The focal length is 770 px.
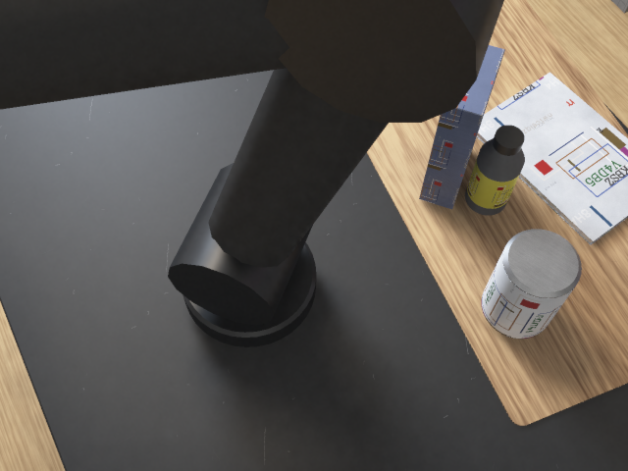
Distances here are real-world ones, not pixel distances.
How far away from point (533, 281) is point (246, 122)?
40.9 centimetres

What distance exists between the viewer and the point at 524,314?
760 mm

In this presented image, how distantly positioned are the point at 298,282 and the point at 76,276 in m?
0.250

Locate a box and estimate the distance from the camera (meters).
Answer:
(459,135), 0.778 meters

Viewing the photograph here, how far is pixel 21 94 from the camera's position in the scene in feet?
1.444

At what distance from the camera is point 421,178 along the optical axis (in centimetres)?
91.3

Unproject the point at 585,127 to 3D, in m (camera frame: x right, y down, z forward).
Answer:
(0.328, -0.131, 0.942)

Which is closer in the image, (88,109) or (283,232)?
(283,232)

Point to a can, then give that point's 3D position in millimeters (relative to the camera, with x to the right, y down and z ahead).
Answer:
(530,283), at (202, 44, 725)

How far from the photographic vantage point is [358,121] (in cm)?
46.9

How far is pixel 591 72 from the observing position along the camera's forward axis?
2.023 m

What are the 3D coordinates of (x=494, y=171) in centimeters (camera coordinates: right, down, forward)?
(19.0, -6.8, 81.8)

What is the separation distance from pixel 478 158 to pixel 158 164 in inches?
14.69

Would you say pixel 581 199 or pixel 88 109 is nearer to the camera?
pixel 581 199

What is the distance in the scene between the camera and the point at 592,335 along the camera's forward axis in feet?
2.687

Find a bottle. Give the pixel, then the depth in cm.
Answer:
(496, 171), 81.7 cm

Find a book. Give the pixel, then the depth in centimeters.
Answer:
(577, 158), 91.9 centimeters

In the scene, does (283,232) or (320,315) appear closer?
(283,232)

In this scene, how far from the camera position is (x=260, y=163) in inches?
21.78

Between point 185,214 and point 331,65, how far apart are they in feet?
1.687

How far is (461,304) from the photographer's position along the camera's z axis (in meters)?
0.834
